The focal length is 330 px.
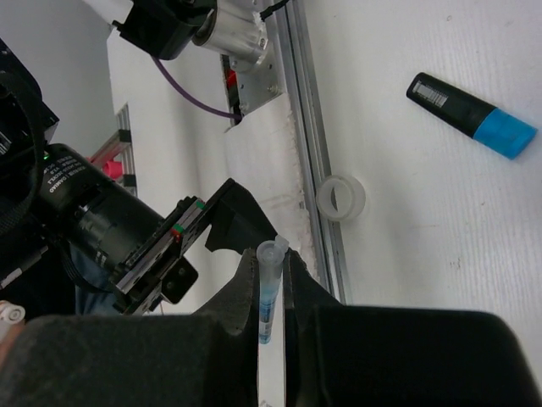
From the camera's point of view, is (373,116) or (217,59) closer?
(373,116)

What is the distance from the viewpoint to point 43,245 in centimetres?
22.3

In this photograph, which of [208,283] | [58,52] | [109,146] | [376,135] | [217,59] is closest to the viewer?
[376,135]

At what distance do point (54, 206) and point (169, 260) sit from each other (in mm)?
90

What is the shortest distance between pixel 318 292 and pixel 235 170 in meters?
0.417

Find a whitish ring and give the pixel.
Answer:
(340, 197)

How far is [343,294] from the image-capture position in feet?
1.215

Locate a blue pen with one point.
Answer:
(268,292)

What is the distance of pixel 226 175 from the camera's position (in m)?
0.516

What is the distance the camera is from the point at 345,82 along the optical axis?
0.356 metres

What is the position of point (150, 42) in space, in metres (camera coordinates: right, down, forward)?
(-0.136, -0.178, 0.360)

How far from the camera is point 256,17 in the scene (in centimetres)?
41.1

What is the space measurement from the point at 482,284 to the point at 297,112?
0.263 metres

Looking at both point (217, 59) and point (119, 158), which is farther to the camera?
point (119, 158)

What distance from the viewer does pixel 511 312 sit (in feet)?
0.834

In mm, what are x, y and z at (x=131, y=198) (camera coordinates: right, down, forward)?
(-106, -5, 246)

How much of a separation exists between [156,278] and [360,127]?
0.247 meters

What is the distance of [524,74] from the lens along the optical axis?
24.2 cm

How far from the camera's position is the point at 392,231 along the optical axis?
324 mm
